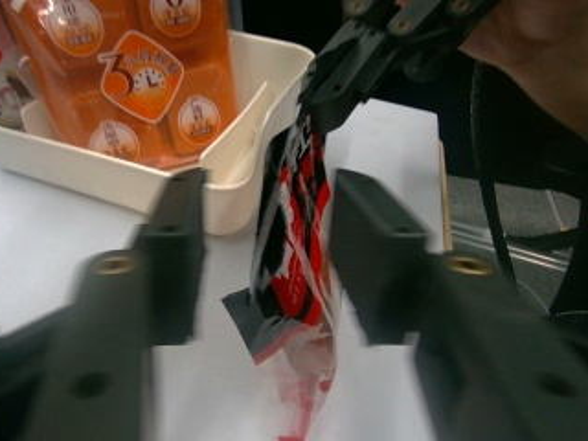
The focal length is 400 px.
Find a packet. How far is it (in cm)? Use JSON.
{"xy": [129, 59], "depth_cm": 26.9}
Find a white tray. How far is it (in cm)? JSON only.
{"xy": [269, 59], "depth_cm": 31.3}
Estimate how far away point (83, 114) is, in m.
0.266
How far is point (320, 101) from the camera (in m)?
0.143
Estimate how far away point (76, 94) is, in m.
0.260
